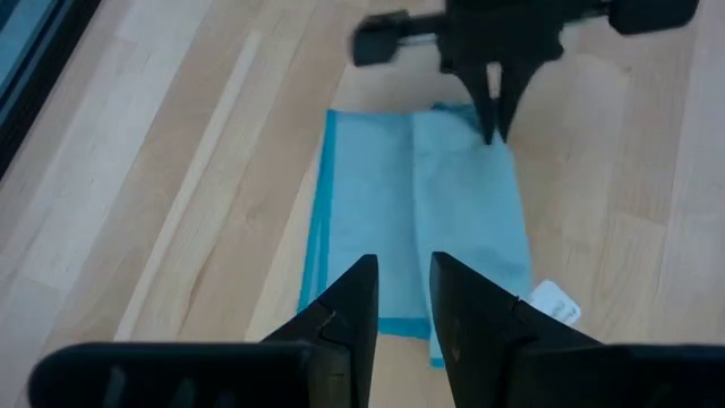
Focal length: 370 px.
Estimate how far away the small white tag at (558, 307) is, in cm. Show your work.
True size ≈ 3.7 cm
Opposite edges: (536, 288), (575, 322)
Size in pixels = sqrt((575 - 536)^2 + (322 - 288)^2) = 52 px
Depth = focal length * true size / size in pixels = 370 * 3.7 / 52 = 26.3 cm
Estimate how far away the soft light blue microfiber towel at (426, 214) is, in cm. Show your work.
True size ≈ 18.3 cm
Opposite edges: (409, 336), (442, 105)
Size in pixels = sqrt((442 - 409)^2 + (336 - 105)^2) = 233 px
Depth = focal length * true size / size in pixels = 370 * 18.3 / 233 = 29.1 cm
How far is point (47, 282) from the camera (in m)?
0.281
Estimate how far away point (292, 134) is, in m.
0.307
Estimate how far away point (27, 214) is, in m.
0.293
